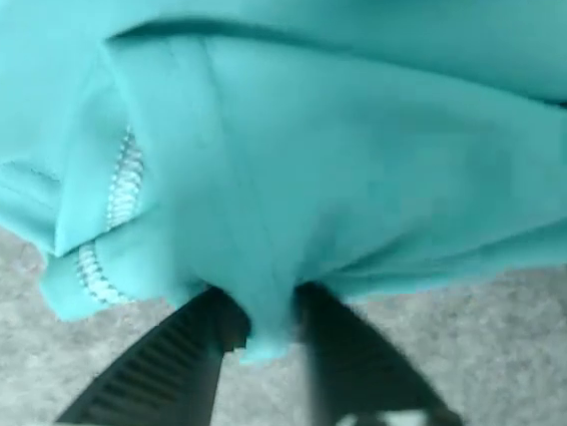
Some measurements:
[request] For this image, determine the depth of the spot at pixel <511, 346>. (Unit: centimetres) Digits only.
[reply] 13.7
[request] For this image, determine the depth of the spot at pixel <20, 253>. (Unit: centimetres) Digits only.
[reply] 12.8
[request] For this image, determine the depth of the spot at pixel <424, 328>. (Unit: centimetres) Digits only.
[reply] 13.4
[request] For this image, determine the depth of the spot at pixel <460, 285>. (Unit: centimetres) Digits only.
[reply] 13.0
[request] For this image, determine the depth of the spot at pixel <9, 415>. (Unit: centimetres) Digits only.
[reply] 14.7
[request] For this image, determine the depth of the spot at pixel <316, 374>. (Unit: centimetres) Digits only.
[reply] 9.4
